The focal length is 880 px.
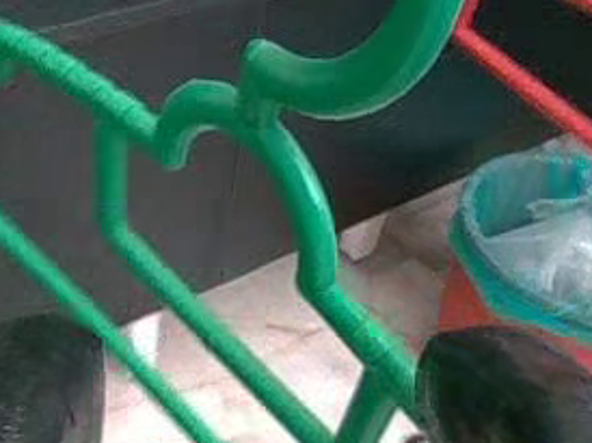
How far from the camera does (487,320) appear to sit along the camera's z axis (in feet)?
3.043

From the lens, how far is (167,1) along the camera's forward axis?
57.4 centimetres

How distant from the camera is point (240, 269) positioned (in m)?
0.849

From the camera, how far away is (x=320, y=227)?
131 millimetres

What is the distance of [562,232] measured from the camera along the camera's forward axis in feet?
3.176

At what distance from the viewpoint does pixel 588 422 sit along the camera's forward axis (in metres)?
0.072

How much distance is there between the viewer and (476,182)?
95.0 centimetres

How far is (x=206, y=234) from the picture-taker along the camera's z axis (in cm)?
76.3

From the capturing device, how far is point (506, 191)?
1.005 m
